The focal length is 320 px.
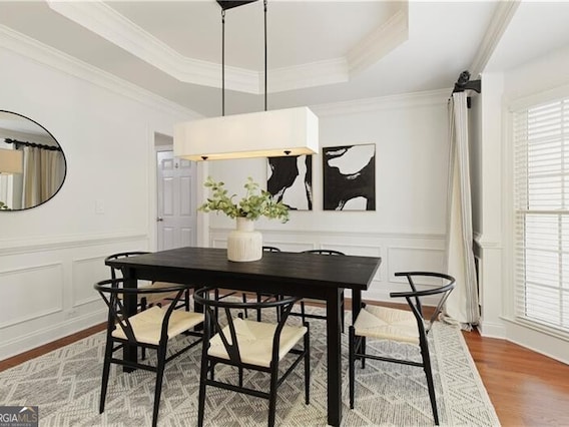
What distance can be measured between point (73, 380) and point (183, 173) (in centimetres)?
370

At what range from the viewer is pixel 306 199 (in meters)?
4.43

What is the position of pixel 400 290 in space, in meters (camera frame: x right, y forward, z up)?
(1.47, 3.99, -0.97)

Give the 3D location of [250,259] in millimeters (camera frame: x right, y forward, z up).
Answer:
(-254, 2463, -350)

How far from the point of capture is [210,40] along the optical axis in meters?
3.05

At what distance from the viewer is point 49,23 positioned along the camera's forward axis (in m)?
2.47

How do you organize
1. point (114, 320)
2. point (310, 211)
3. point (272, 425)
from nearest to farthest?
point (272, 425) → point (114, 320) → point (310, 211)

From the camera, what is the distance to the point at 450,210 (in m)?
3.26

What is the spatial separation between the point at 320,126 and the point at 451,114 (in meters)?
1.65

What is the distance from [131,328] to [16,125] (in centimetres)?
203

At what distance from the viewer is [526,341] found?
2644mm

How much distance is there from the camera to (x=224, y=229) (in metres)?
5.00

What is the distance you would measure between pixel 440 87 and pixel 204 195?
3533mm

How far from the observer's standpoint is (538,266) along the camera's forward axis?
258 centimetres

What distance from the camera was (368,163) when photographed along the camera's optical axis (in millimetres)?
4078

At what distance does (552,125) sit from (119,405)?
12.0 feet

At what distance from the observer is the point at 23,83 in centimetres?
271

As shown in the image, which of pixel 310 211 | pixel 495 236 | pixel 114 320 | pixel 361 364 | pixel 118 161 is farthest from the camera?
pixel 310 211

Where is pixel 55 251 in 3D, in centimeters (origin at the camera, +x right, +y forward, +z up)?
(-205, 296, -34)

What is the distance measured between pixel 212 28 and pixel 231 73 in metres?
0.86

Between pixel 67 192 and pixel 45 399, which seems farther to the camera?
pixel 67 192

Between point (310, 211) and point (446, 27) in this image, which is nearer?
point (446, 27)
